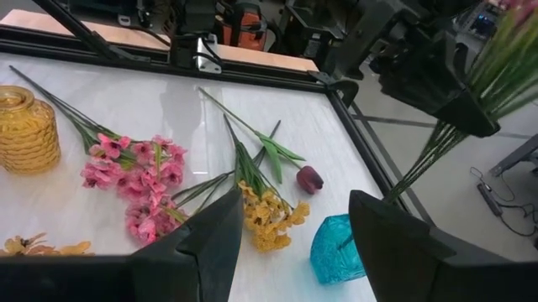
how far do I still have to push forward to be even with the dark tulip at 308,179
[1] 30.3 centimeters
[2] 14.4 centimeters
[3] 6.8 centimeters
1
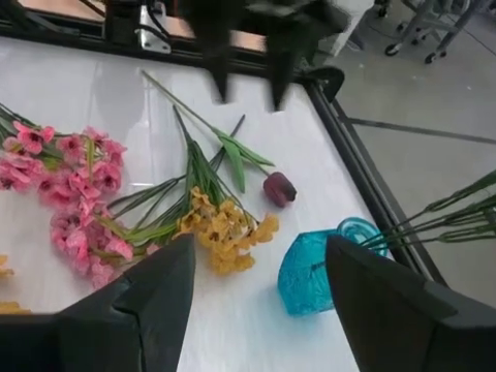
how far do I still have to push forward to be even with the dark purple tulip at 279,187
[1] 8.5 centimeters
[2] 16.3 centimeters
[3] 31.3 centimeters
3
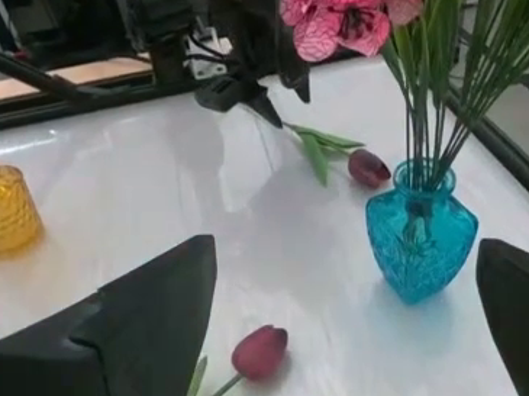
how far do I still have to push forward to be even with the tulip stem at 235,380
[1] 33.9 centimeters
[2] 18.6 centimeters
2
